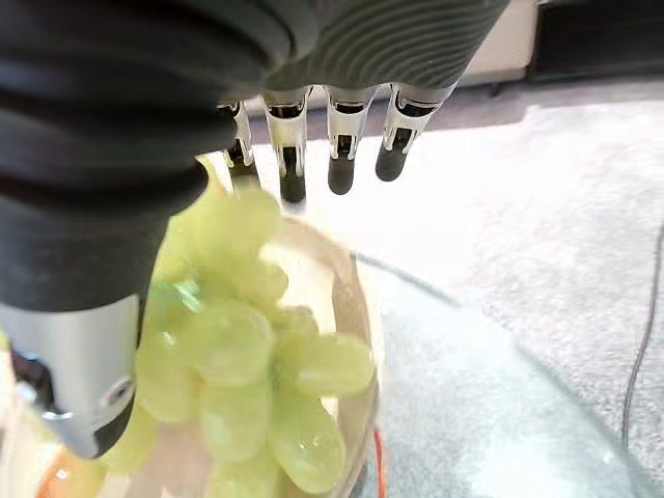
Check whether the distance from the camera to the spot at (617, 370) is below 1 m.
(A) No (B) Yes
(B)

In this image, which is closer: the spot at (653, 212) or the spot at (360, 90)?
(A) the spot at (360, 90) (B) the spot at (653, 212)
(A)

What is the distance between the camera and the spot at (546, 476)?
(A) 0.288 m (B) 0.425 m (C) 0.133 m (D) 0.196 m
(B)

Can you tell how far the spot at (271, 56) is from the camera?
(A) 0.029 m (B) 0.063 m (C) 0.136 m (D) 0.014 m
(B)

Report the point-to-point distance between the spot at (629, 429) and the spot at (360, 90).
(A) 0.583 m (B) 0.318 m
(A)

